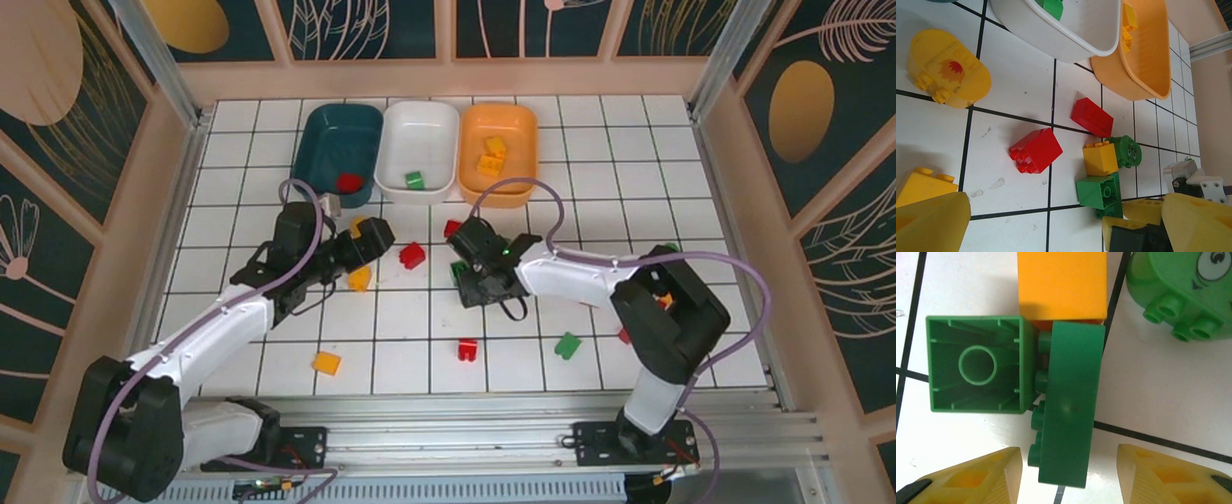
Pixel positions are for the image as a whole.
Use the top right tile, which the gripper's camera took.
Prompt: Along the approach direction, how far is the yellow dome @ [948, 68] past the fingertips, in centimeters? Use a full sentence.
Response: Measured along the approach axis, the fingertips are short of the yellow dome @ [948, 68] by 9.3cm.

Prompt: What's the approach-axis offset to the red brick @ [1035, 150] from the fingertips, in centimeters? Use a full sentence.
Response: Moving straight along its axis, the tool tip reaches the level of the red brick @ [1035, 150] after 10.2cm.

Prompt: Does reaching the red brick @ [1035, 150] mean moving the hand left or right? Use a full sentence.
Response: In the photo, the red brick @ [1035, 150] is found to the left of the gripper.

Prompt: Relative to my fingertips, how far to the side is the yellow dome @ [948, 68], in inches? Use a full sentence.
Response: The arm's lateral step to align the jaws with the yellow dome @ [948, 68] is 3.5in to the left.

